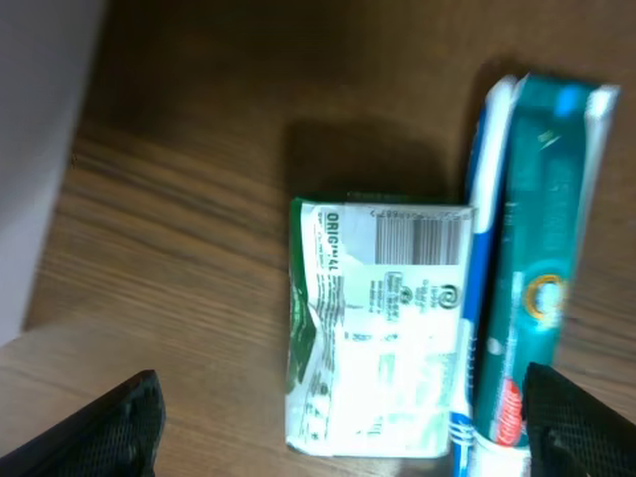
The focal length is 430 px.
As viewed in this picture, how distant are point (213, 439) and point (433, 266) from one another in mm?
116

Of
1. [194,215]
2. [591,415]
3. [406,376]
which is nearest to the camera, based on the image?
[591,415]

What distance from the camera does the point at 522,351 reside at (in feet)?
0.463

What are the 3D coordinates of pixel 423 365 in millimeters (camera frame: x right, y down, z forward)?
(33, 39, 133)

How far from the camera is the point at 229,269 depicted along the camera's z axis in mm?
159

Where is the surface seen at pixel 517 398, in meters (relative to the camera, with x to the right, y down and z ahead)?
(0.068, 0.054, 0.144)

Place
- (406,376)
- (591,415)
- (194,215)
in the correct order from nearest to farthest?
1. (591,415)
2. (406,376)
3. (194,215)

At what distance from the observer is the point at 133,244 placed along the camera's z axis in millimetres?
158

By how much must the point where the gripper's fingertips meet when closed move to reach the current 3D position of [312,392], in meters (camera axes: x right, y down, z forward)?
(-0.004, 0.015, 0.043)

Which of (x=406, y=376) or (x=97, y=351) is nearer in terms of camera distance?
(x=406, y=376)

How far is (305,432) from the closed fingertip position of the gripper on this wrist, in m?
0.055

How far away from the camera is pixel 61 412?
0.174m

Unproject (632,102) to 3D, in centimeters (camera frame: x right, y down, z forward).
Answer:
(10.7, -4.6, 14.2)

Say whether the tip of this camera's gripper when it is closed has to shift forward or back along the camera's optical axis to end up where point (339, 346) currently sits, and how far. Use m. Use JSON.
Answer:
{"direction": "forward", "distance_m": 0.037}

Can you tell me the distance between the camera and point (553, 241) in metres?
0.137

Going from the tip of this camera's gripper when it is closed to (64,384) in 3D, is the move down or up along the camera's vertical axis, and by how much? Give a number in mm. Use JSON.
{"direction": "down", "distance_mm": 23}

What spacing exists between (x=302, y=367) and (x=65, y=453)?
8.5cm

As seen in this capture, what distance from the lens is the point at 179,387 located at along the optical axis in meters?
0.170

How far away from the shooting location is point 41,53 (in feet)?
0.402

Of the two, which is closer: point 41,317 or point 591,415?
point 591,415

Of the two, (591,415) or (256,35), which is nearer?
(591,415)

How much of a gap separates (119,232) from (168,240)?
0.059 feet

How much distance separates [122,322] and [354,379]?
0.302 feet

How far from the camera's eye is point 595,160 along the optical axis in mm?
141

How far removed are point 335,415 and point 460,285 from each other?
2.22 inches

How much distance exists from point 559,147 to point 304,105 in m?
0.085

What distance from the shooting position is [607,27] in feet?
0.452
